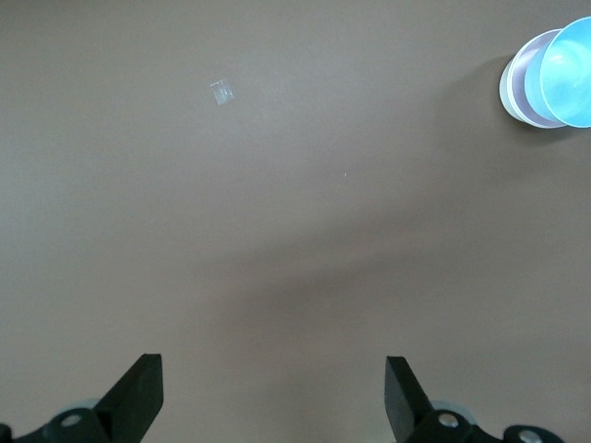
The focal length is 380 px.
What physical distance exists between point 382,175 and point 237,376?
1.273 feet

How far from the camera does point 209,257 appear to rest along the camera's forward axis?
57.1 centimetres

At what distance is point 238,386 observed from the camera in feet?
2.000

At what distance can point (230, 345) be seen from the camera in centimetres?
59.7

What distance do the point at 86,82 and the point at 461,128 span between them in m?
0.530

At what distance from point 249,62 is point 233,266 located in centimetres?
29.3

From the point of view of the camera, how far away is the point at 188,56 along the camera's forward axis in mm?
518

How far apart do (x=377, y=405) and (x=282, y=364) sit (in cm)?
16.9

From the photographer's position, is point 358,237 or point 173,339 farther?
point 173,339

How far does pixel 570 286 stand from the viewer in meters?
0.565

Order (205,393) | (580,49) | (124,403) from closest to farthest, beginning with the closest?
(124,403) → (580,49) → (205,393)

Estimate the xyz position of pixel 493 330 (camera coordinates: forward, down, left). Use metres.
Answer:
(0.581, 0.169, -0.308)

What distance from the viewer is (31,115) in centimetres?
53.8

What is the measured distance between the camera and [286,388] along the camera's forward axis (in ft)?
1.995

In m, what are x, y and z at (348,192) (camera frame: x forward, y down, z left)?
(0.548, -0.042, -0.076)

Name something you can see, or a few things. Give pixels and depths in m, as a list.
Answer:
- blue bowl [581,68]: 0.494 m

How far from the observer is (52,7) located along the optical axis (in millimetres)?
511

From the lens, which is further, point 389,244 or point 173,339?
point 173,339
